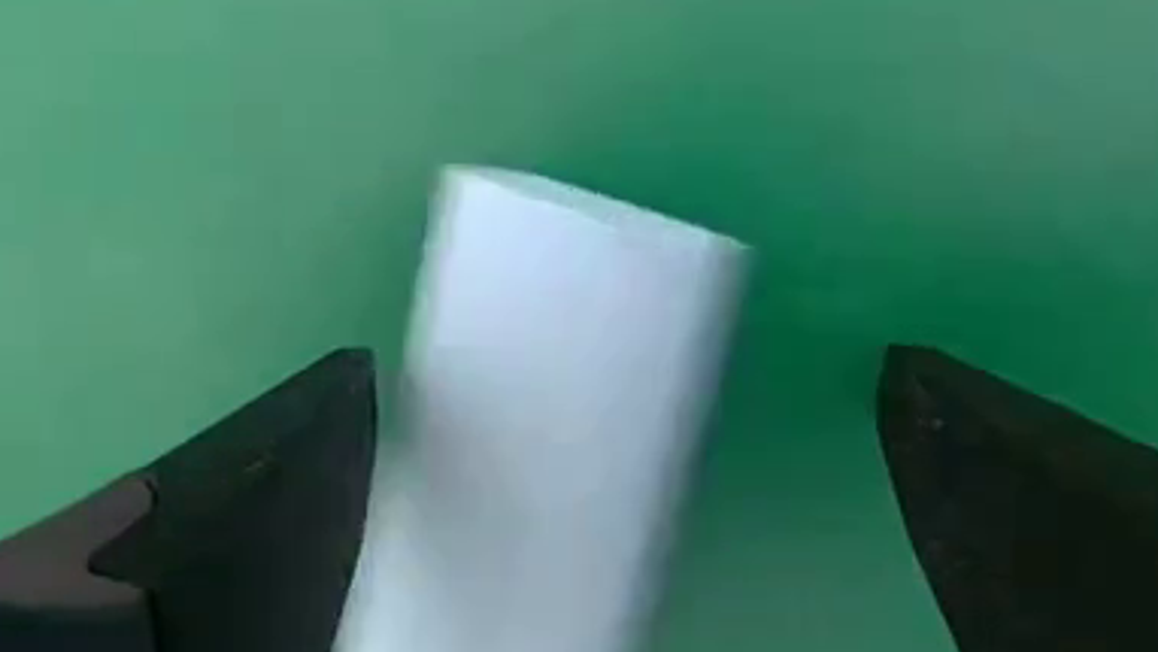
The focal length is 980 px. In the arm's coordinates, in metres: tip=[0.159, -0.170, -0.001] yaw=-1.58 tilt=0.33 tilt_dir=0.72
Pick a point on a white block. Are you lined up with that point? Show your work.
White block: at (556, 410)
Spot straight below the gripper: (623, 385)
Gap right in the image ≈ -0.006 m
Gap up in the image ≈ 0.001 m
Image right, in the arm's axes = (cos(yaw), sin(yaw)) = (cos(-1.58), sin(-1.58)) = (-0.009, -1.000)
Image up, in the arm's axes = (-sin(yaw), cos(yaw)) = (1.000, -0.009)
Move = gap right · image right + gap up · image up = -0.006 · (-0.009, -1.000) + 0.001 · (1.000, -0.009) = (0.001, 0.006) m
Target = tip + move = (0.159, -0.170) + (0.001, 0.006) = (0.160, -0.164) m
Length of the move = √(0.001² + 0.006²) = 0.006 m
Lined up (within 0.02 m)? 0.006 < 0.02, so yes
